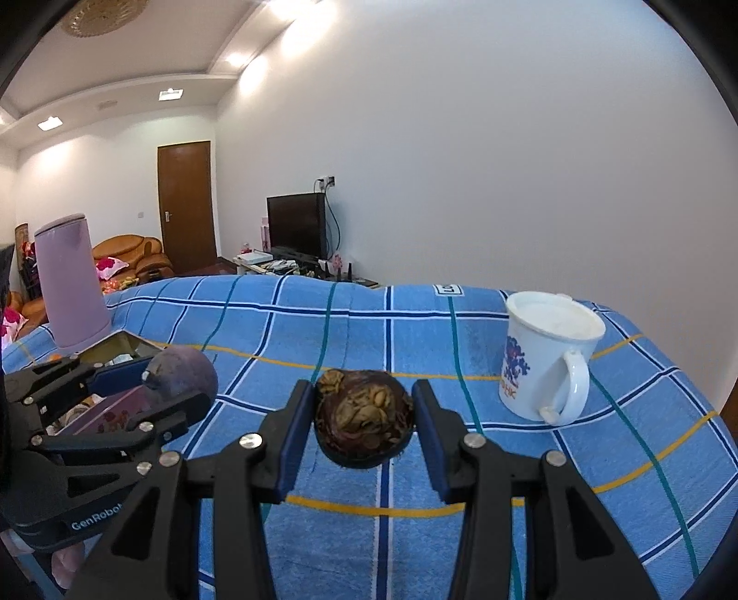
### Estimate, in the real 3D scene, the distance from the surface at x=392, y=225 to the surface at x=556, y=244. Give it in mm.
~870 millimeters.

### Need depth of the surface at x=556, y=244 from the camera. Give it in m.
~0.895 meters.

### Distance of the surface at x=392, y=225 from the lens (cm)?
~149.2 centimeters.

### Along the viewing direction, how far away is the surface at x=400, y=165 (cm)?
~133.0 centimeters.

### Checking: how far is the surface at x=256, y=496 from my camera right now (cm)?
~6.1 centimeters.

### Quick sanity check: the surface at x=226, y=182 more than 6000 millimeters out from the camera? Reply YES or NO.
NO.

